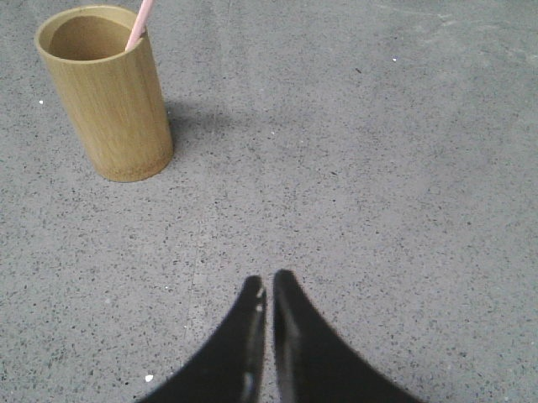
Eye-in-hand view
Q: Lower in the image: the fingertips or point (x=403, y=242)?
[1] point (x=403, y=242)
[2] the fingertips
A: 2
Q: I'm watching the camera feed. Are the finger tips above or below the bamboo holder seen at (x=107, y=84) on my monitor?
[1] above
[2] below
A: 2
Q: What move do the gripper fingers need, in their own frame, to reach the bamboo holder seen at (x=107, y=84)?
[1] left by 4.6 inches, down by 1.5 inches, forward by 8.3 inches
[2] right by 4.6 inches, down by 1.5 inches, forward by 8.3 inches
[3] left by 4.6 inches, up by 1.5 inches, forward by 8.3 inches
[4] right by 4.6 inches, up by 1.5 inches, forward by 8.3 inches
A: 3
